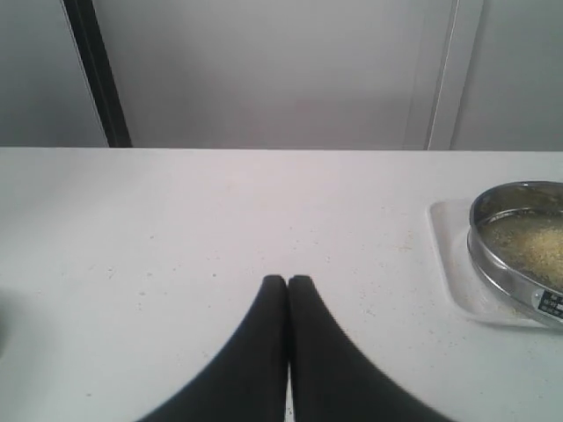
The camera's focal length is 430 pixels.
How far left or right of the fingertips is the tray near (450,265)? -> Maybe 192 mm right.
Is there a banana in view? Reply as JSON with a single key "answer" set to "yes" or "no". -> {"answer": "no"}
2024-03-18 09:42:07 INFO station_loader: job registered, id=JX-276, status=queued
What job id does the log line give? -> JX-276
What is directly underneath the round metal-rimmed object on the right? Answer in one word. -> Tray
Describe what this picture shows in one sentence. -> A dark gripper reaches over a white table, with a round metal sieve holding grainy tan material on a shallow pale tray at the right and grey panels behind.
Is the sieve near (518,256) positioned to the left or right of the gripper in this frame? -> Right!
